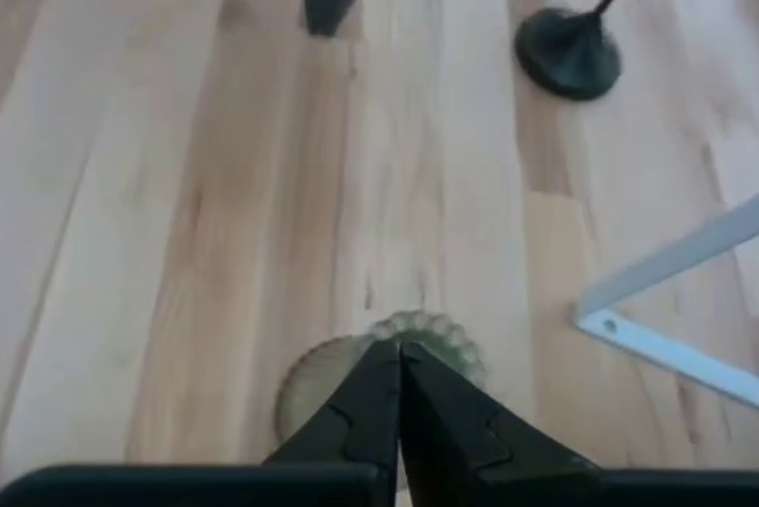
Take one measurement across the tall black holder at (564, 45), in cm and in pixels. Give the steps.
True span ≈ 6.3 cm
Edge pixels: (515, 44), (614, 44)
Apparent span = 614 − 515 = 99 px
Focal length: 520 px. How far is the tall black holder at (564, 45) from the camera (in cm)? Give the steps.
Depth = focal length × true span ÷ apparent span = 520 × 6.3 ÷ 99 = 33.1 cm
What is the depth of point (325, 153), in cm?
26.5
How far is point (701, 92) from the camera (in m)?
0.339
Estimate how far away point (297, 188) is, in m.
0.254
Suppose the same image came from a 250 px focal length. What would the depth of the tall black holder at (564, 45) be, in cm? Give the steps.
Depth = focal length × true span ÷ apparent span = 250 × 6.3 ÷ 99 = 15.9 cm
